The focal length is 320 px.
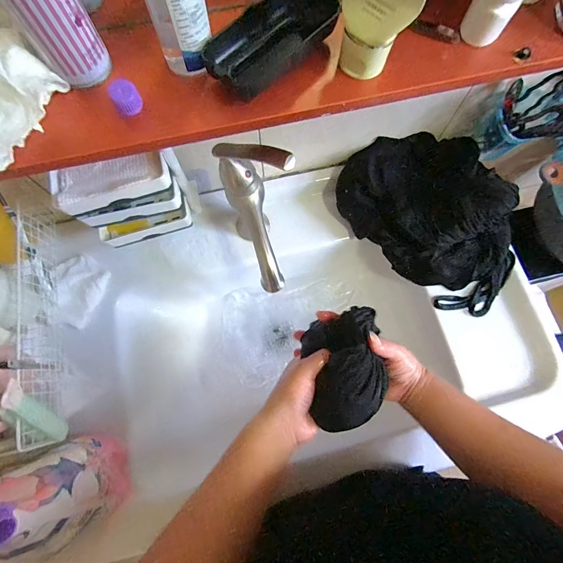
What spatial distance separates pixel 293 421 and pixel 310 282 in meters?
0.310

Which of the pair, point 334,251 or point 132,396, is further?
point 334,251

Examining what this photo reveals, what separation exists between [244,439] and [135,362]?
25.9cm

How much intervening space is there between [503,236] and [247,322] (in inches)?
17.29

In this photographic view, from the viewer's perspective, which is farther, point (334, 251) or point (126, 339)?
point (334, 251)

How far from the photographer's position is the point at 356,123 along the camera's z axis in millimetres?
489

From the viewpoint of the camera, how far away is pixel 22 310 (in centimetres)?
38.4

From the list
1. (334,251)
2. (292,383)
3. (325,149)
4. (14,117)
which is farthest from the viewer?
(334,251)

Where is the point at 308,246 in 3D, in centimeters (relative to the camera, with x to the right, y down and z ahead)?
(5.0, -6.4, 59.2)

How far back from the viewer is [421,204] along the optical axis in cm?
49.3

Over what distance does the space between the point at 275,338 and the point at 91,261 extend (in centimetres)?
33.3

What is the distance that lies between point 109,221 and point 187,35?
0.259 meters

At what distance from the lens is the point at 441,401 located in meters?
0.366

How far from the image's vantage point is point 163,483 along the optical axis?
0.465m

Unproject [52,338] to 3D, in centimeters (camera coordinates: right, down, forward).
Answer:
(-33.0, 8.2, 46.4)

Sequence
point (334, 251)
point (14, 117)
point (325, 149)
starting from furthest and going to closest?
point (334, 251), point (325, 149), point (14, 117)

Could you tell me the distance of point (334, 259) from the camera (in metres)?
0.588

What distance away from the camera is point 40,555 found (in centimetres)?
31.6

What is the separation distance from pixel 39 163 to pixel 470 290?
0.546 m

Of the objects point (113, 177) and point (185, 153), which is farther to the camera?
point (185, 153)

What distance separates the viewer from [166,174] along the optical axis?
0.364 meters

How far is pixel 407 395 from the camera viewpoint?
1.270ft

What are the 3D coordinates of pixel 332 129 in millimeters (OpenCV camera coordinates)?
(79, -235, 497)
